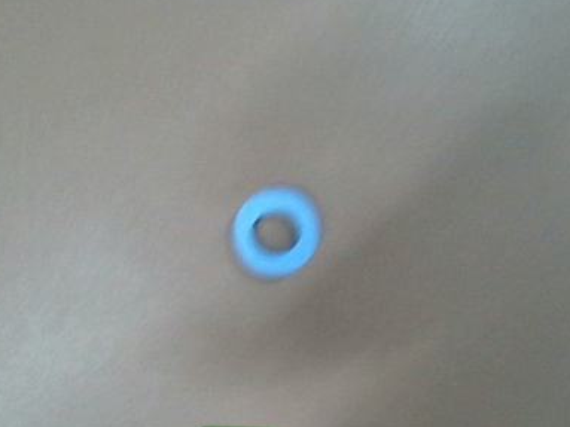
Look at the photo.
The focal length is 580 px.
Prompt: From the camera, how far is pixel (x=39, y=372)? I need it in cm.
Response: That's 21.1 centimetres.

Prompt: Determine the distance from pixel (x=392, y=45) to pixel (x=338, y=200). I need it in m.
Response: I'd say 0.059 metres.

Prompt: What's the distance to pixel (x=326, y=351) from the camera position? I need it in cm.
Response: Estimated at 21.6 centimetres.

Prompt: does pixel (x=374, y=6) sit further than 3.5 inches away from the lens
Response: yes

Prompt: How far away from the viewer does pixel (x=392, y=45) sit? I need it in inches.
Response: 8.5 inches.

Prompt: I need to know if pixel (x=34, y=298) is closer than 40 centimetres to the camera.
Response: yes

